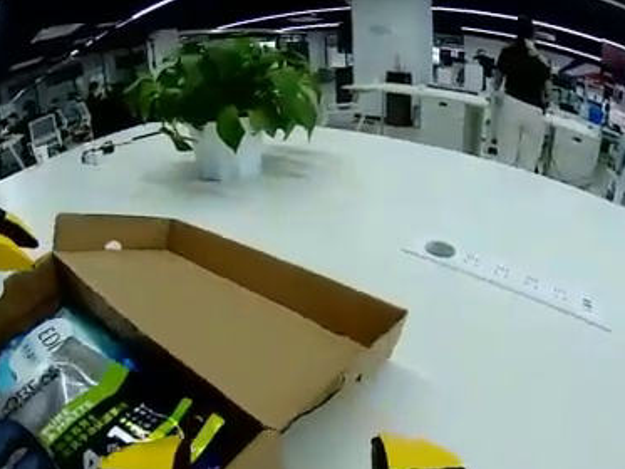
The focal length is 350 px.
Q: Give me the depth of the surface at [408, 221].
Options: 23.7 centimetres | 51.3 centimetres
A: 51.3 centimetres
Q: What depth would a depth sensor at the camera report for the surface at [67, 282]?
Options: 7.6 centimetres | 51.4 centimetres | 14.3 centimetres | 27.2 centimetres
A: 27.2 centimetres
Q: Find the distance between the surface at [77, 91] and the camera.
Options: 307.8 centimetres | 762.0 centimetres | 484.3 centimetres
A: 484.3 centimetres
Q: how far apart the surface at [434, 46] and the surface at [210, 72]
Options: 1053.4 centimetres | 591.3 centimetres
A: 591.3 centimetres
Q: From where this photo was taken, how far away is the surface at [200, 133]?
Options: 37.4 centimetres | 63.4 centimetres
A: 63.4 centimetres
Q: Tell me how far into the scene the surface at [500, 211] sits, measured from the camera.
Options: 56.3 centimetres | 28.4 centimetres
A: 56.3 centimetres
